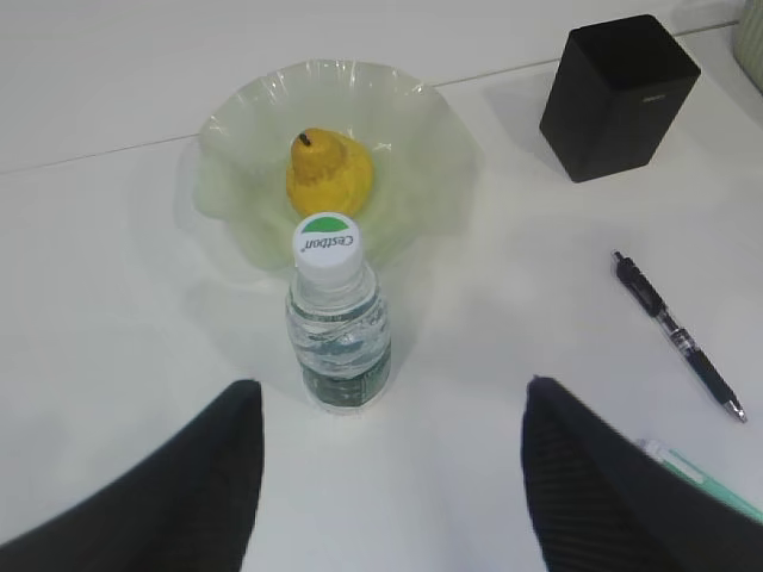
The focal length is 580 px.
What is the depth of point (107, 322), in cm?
44.0
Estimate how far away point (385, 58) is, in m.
0.591
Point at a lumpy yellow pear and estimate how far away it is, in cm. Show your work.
Pixel: (328, 176)
Edge pixels: (286, 173), (373, 173)
Span in pixels = 373 - 286 = 87 px
Actual span: about 6.8 cm
Depth = focal length * actual span / span in pixels = 580 * 6.8 / 87 = 45.3 cm
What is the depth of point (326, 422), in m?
0.399
